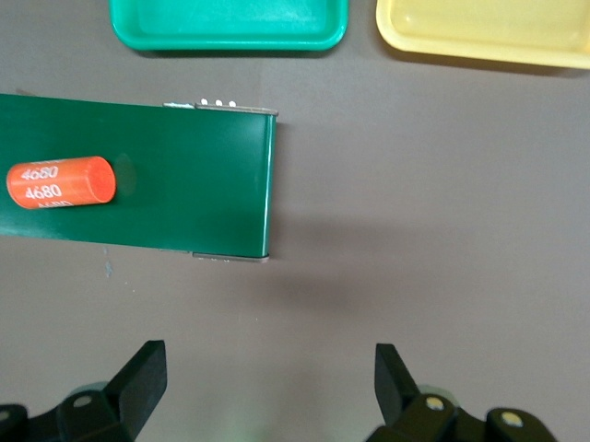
the orange cylinder distance from viewpoint (m): 0.331
the orange cylinder breadth (m): 0.044
